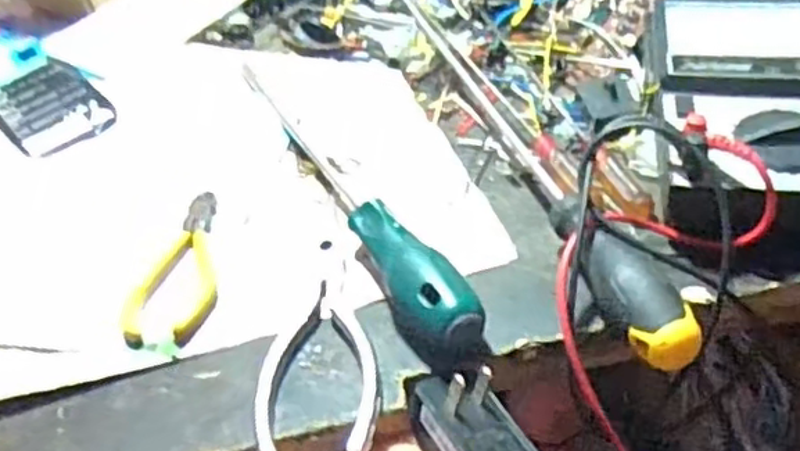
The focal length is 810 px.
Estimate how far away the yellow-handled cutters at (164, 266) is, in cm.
38.0
